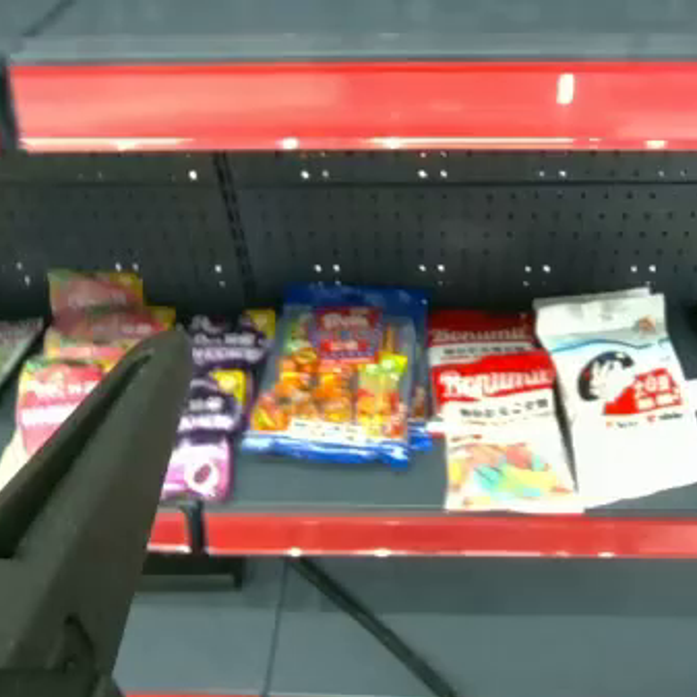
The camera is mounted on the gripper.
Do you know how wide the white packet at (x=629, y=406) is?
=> approx. 0.124m
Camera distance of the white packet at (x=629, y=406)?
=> approx. 0.652m
